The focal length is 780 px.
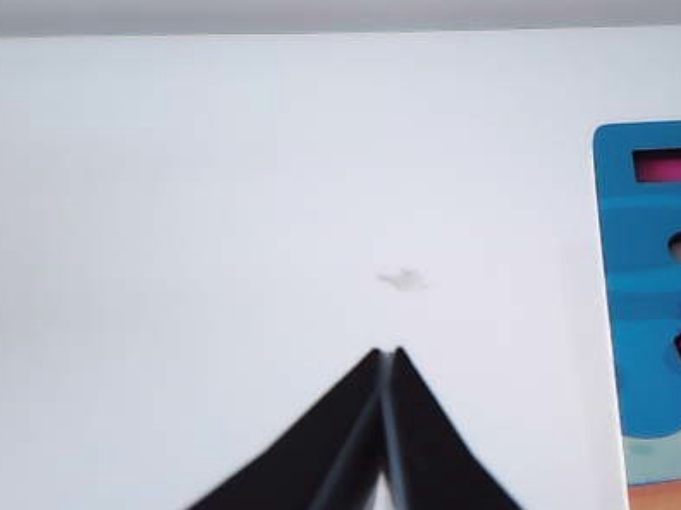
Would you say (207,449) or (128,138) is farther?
(128,138)

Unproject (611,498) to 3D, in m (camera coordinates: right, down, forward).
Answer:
(0.081, 0.074, 0.229)

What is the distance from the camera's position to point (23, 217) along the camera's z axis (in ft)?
1.335

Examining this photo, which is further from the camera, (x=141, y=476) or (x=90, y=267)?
(x=90, y=267)

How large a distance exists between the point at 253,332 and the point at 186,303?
0.037m

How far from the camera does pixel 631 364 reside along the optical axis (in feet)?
0.702

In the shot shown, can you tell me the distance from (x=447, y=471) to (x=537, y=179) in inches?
12.08

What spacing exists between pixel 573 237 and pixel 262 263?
0.445 ft

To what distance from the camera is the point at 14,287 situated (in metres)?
0.359

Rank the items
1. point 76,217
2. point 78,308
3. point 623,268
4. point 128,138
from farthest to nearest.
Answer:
point 128,138
point 76,217
point 78,308
point 623,268

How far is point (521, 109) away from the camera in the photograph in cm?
43.2

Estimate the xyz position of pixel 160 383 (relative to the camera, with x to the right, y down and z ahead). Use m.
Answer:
(-0.065, 0.047, 0.296)

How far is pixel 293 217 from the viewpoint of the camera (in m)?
0.371

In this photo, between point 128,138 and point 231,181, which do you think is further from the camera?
point 128,138

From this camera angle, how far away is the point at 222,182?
407 millimetres

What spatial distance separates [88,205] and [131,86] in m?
0.149

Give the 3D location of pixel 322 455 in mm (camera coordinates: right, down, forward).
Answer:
(-2, 22, 86)

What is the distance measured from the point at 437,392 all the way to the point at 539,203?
0.123 metres

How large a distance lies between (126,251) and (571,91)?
26.1 cm

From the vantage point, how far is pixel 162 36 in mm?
607

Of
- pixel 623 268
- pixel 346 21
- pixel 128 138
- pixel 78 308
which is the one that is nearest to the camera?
pixel 623 268

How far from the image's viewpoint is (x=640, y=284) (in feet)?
0.753

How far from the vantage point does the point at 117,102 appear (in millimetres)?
510
